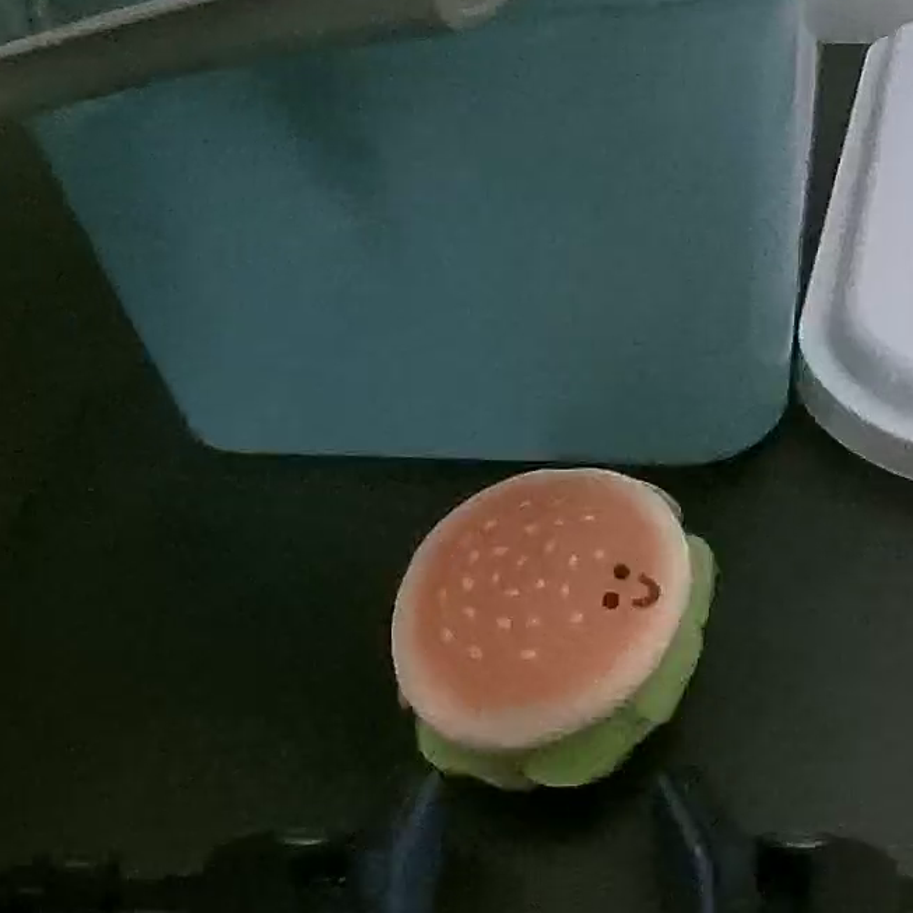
Compared to the plush burger, is the teal bin at (428, 186) down or up on screen? Up.
For grasp planning: is the width of the plush burger less than 5 inches? Reply YES or NO. YES.
